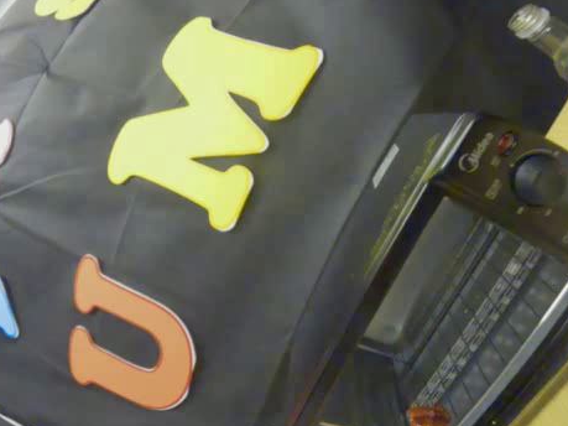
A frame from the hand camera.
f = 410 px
Distance of the spot at pixel (558, 235) relative to the spot at pixel (225, 357) (cm)? Digits only.

64.4

Checking: how far is the spot at pixel (116, 128) from my camera right now (cm)? Digits only.

69.0

Depth check: which is nearer the camera, the spot at pixel (225, 357) or the spot at pixel (558, 235)?

spot at pixel (558, 235)

Guess how far the spot at pixel (118, 354) is from the lens. I need it in cm. Digits only.

74.8

What depth would a depth sensor at the camera report for the spot at pixel (217, 53) (cm)? Digits only.

64.4

